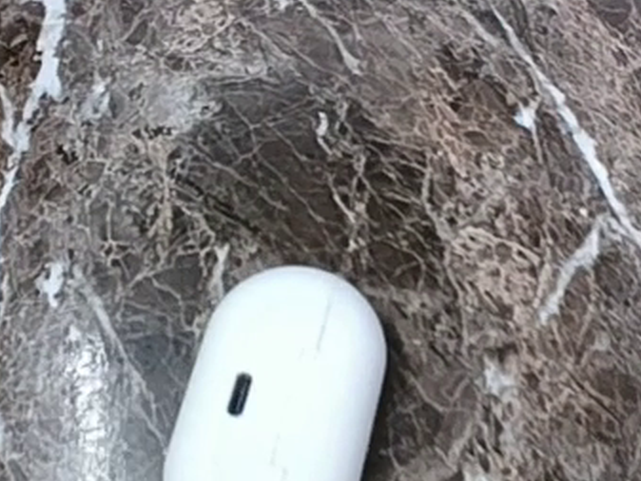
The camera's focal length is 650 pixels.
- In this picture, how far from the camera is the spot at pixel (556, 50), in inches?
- 7.9 inches
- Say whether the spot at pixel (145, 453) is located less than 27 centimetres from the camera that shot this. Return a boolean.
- true
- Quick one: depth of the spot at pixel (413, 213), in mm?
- 171 millimetres
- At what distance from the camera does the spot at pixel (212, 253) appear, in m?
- 0.165 metres
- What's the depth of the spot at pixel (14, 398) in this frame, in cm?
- 14.6 centimetres
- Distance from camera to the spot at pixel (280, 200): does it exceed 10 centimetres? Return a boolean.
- true
